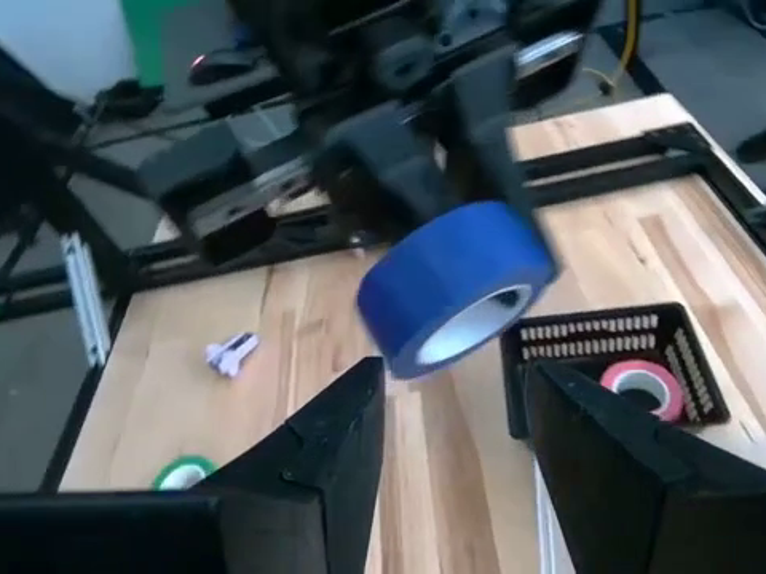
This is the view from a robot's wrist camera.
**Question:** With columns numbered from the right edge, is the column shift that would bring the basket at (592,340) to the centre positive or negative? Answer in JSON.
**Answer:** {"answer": "positive"}

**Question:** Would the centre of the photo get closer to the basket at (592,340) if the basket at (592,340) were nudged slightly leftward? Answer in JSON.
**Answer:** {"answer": "yes"}

